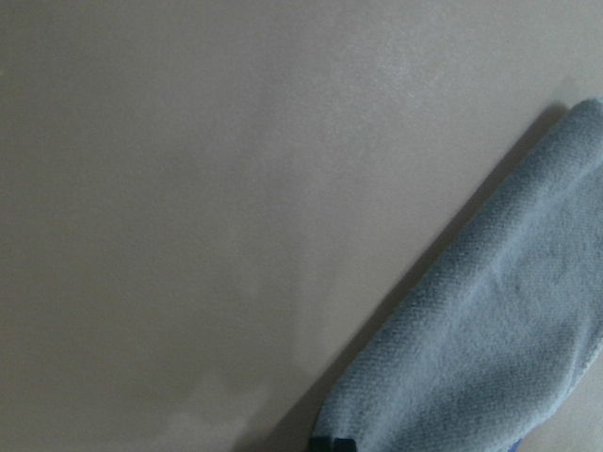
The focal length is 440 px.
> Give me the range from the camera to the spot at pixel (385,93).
16.4 cm, roughly.
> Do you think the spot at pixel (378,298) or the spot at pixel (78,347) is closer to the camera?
Looks like the spot at pixel (78,347).
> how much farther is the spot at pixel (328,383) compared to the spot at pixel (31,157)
Just about 6.0 cm.
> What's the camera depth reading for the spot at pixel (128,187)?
Depth: 12.6 cm.
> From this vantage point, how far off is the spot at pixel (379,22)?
I'd say 15.7 cm.
